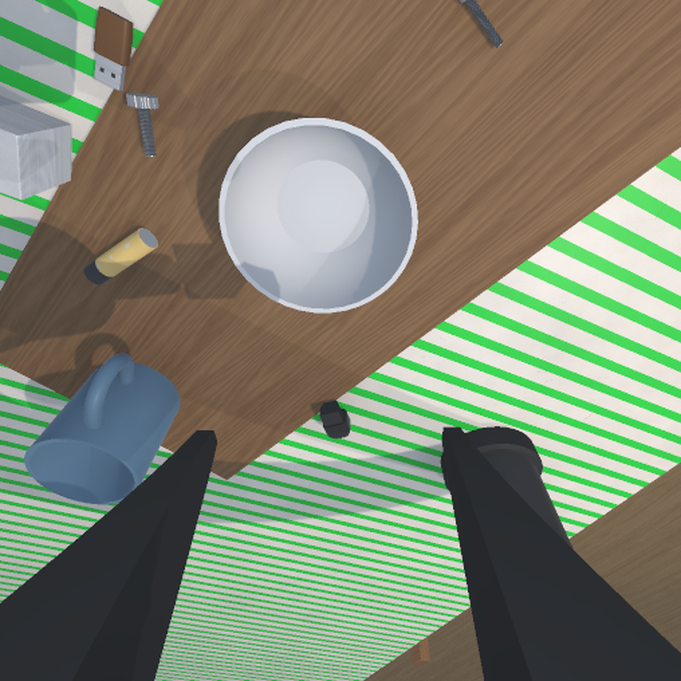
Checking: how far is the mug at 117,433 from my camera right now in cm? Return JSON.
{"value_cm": 26.4}
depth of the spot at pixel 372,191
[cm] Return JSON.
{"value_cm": 22.0}
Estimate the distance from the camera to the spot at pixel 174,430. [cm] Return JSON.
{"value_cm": 35.7}
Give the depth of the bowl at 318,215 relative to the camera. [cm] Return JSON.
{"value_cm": 23.3}
